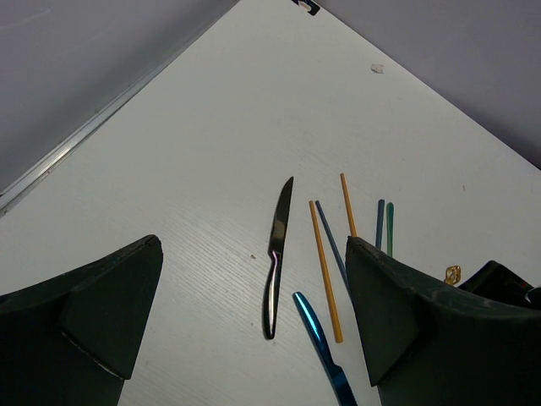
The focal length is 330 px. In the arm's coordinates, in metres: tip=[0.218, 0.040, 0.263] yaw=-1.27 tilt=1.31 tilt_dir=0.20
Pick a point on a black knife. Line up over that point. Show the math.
Black knife: pixel (276, 255)
Where the gripper would land: (183, 305)
Error right in the image ≈ 0.110 m
Error up in the image ≈ 0.067 m
Image right, in the arm's axes = (cos(yaw), sin(yaw)) = (cos(-1.27), sin(-1.27)) = (0.296, -0.955)
Image up, in the arm's axes = (-sin(yaw), cos(yaw)) = (0.955, 0.296)
Move = error right × image right + error up × image up = 0.110 × (0.296, -0.955) + 0.067 × (0.955, 0.296) = (0.097, -0.085) m
New position = tip + move = (0.218, 0.040) + (0.097, -0.085) = (0.315, -0.045) m
Length of the move = √(0.097² + (-0.085)²) = 0.129 m
Lined up to begin with (within 0.02 m)? 0.129 ≥ 0.02, so no
